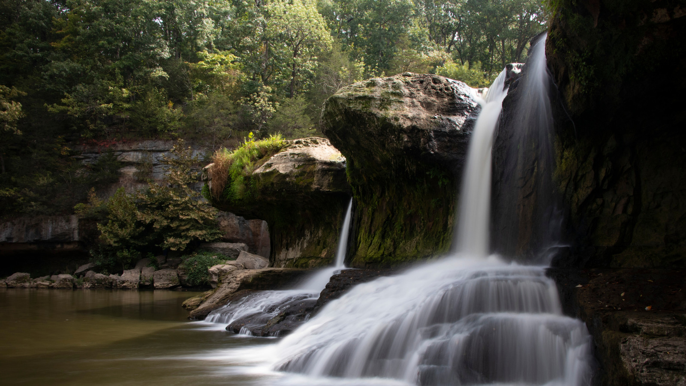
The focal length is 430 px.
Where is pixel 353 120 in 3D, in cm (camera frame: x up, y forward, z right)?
(142, 841, 21)

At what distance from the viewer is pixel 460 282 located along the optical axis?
5074 millimetres

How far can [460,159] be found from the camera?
312 inches

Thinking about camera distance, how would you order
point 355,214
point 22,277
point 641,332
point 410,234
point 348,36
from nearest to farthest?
point 641,332 → point 410,234 → point 355,214 → point 22,277 → point 348,36

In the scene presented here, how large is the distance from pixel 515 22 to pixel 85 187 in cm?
3037

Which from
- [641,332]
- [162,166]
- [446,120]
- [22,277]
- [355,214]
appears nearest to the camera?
[641,332]

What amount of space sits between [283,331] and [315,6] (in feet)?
96.6

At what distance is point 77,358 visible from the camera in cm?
515

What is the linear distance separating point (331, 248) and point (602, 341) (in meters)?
9.06

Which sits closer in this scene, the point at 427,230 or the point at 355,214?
the point at 427,230

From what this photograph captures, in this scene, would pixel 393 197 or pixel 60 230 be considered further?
pixel 60 230

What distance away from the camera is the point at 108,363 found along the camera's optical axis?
4.93 meters

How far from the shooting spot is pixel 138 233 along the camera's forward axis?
21719 millimetres

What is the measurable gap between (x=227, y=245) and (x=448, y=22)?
2438 centimetres

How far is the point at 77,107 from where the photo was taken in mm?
26891

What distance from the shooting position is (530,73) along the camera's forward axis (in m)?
6.79

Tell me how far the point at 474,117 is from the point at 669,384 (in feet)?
19.7

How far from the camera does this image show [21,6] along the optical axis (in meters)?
30.9

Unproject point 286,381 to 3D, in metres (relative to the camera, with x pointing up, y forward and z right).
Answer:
(-1.90, 4.32, -0.57)

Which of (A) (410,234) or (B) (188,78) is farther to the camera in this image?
(B) (188,78)

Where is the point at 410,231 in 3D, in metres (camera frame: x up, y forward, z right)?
(-0.84, 9.41, 1.48)

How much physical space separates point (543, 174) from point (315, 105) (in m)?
22.2

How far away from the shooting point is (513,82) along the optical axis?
24.0 feet
